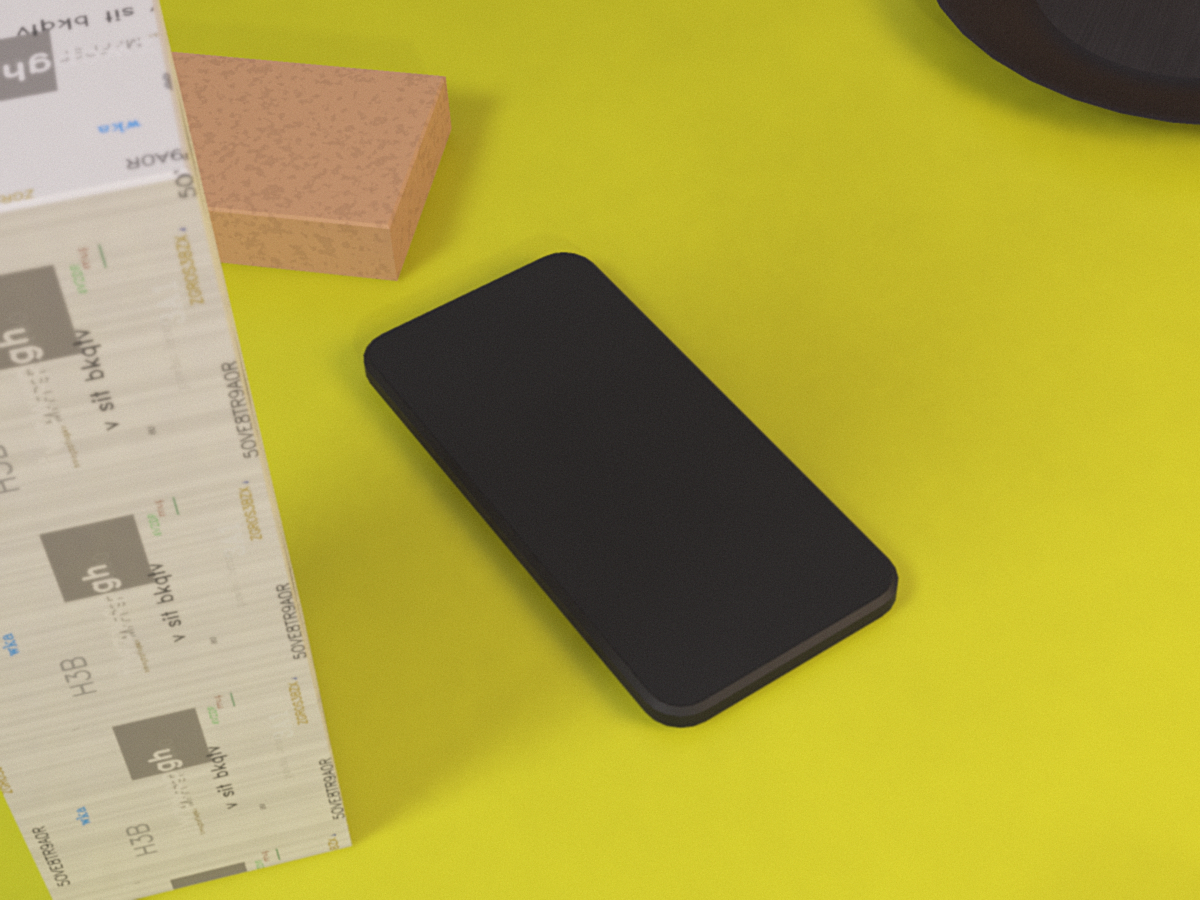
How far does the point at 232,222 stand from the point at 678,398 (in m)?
0.14

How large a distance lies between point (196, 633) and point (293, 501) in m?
0.14

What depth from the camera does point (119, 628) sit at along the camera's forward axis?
381 millimetres

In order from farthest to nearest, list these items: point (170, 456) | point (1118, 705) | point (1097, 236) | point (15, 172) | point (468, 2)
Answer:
point (468, 2)
point (1097, 236)
point (1118, 705)
point (170, 456)
point (15, 172)

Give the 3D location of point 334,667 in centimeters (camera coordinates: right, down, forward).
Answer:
(-6.5, 5.3, 49.1)

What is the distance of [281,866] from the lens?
0.46m

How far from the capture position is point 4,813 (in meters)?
0.47

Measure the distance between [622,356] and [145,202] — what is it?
0.25 m

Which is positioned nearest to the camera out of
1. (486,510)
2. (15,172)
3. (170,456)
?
(15,172)

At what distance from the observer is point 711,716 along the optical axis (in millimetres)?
476

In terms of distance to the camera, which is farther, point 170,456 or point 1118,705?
point 1118,705

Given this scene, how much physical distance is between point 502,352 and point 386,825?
0.477 feet

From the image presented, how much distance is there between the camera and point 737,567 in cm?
49.8

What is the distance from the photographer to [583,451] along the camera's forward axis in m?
0.53

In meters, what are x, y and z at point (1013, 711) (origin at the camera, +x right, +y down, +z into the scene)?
(0.098, 0.062, 0.477)

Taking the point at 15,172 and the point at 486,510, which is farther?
the point at 486,510

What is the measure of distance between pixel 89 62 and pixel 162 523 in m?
0.09

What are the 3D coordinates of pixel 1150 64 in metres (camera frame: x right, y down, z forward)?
(0.173, -0.121, 0.632)

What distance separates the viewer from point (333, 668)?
0.49 metres

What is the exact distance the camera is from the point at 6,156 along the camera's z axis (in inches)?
12.24

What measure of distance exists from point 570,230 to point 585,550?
0.422 feet

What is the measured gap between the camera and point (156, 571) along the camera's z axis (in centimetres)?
37.2

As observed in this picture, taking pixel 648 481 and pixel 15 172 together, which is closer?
pixel 15 172
